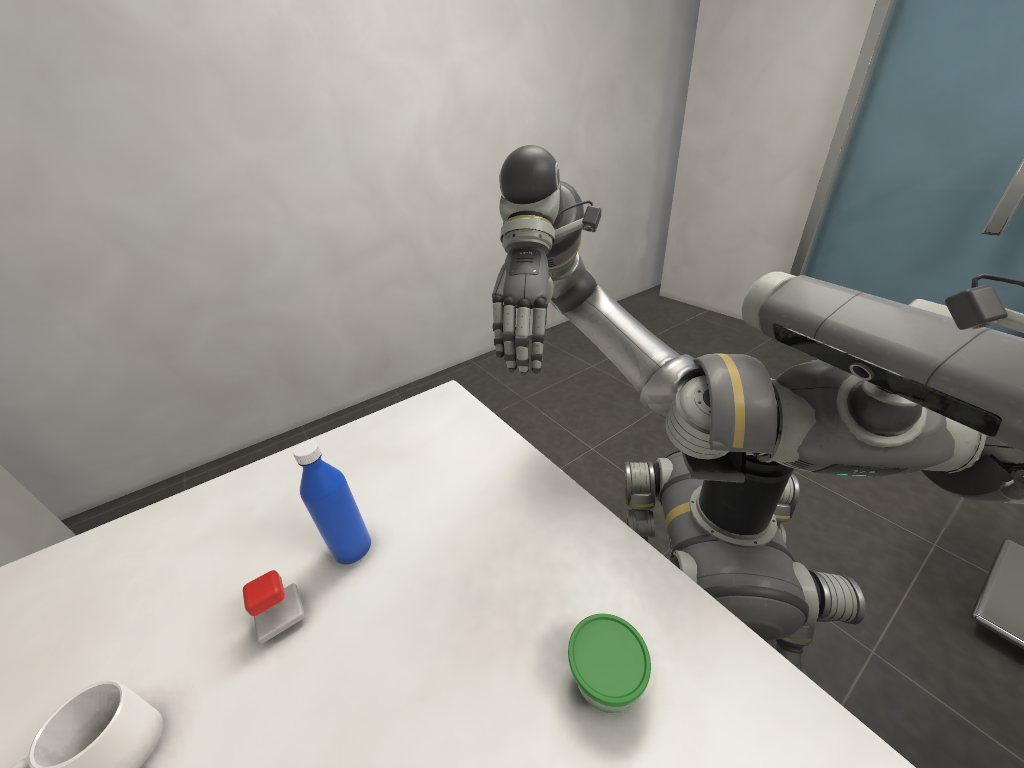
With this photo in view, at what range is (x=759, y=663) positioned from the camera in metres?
0.495

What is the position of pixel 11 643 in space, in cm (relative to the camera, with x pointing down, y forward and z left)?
(38.3, 58.2, 73.8)

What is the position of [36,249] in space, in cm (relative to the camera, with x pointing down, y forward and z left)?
(-51.8, 152.1, 183.3)

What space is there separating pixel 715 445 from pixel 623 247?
3.273m

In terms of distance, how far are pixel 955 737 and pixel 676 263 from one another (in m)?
3.170

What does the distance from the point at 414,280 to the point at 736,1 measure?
2.682 metres

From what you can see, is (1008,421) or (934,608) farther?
(934,608)

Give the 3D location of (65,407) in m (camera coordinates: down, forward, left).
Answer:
(0.105, 1.757, 1.988)

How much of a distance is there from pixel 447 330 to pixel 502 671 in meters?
2.405

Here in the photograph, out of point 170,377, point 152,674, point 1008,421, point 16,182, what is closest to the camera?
point 1008,421

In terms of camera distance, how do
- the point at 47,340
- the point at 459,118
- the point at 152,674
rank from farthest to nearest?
the point at 459,118
the point at 47,340
the point at 152,674

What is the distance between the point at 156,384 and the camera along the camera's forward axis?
191.5 centimetres

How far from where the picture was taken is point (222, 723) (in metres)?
0.483

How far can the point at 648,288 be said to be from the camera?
154.04 inches

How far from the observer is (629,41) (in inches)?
104.47

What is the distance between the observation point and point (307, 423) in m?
2.437

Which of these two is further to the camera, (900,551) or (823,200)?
(823,200)

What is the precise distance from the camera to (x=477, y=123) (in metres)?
2.293

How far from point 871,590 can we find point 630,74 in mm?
3234

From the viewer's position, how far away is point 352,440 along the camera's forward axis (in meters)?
0.918

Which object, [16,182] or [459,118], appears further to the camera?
[459,118]

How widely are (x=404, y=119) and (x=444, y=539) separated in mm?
2205

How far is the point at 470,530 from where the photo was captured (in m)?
0.690
